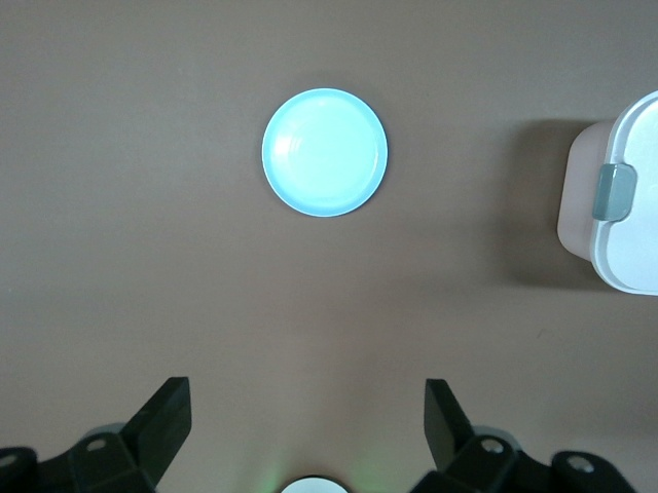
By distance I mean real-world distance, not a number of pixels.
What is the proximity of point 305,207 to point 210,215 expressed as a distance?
0.154 metres

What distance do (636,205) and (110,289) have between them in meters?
0.756

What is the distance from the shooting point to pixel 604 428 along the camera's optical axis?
2.236 feet

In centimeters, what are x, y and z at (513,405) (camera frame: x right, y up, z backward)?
(31.0, -26.4, -67.7)

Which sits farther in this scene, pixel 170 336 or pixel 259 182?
pixel 170 336

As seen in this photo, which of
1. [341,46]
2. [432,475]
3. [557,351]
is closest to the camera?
[432,475]

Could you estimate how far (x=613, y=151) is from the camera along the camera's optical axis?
17.80 inches

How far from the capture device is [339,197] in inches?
24.07

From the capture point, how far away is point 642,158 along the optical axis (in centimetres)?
44.8

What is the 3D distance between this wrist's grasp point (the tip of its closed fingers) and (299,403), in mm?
561

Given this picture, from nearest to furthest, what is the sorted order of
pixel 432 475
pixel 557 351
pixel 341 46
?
pixel 432 475
pixel 341 46
pixel 557 351

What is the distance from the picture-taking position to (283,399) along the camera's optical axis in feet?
2.250

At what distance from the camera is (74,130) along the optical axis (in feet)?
2.000

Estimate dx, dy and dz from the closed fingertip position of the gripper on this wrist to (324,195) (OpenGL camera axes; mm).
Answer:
(-2, 147, -447)

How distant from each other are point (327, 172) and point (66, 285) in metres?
0.472

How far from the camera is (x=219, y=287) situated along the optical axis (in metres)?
0.651

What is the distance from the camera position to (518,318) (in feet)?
2.127

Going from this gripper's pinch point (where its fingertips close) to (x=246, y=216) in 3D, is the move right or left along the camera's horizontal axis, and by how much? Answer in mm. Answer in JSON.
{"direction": "left", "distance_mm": 125}

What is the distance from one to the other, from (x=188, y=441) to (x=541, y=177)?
740 millimetres

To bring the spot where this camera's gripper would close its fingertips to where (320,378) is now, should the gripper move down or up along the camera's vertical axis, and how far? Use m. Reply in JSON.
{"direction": "down", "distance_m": 0.155}

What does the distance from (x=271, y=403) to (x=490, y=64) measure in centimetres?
64.2

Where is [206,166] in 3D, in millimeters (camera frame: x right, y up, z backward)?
(-195, 130, -614)

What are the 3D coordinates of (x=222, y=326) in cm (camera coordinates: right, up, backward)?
(-18.3, -12.5, -66.3)

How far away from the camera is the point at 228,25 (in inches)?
22.65

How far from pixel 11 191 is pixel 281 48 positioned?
0.483 metres

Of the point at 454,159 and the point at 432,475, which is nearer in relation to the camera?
the point at 432,475

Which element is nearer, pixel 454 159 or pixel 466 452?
pixel 466 452
